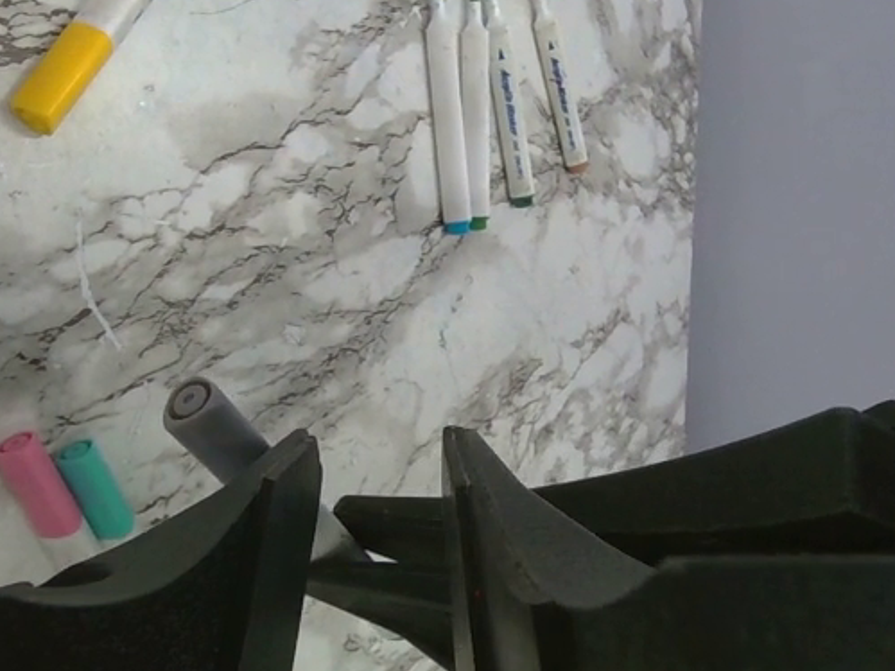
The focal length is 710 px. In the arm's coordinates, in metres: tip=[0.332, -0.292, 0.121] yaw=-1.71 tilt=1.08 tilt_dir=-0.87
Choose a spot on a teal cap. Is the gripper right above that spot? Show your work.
Teal cap: at (85, 470)
Going straight down, the gripper lands at: (111, 384)
Offset right in the image: about -0.013 m
Offset up in the image: about -0.023 m
Image right, in the arm's axes = (cos(yaw), sin(yaw)) = (cos(-1.71), sin(-1.71)) = (-0.139, -0.990)
Image up, in the arm's axes = (-sin(yaw), cos(yaw)) = (0.990, -0.139)
Move = offset right * image right + offset up * image up = -0.013 * (-0.139, -0.990) + (-0.023) * (0.990, -0.139) = (-0.021, 0.016) m
New position = tip + move = (0.332, -0.292) + (-0.021, 0.016) = (0.311, -0.276) m
Distance to move = sqrt((-0.021)^2 + 0.016^2) = 0.026 m
Lined up (within 0.02 m)? 0.026 >= 0.02, so no
